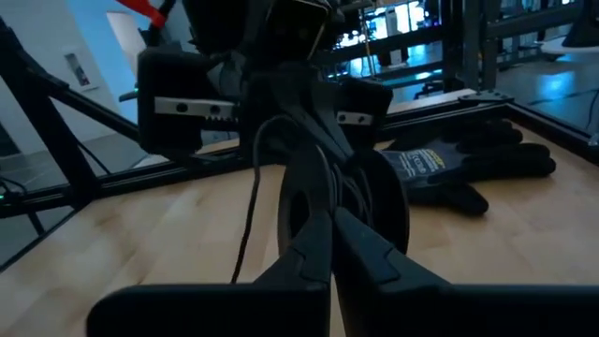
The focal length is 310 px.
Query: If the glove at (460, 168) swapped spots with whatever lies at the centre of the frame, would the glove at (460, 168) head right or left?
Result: Left.
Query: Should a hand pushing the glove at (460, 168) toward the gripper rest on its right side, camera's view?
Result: Yes.
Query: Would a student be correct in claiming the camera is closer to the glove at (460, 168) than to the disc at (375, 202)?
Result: No.
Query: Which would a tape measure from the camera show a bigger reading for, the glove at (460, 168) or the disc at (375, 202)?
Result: The glove.
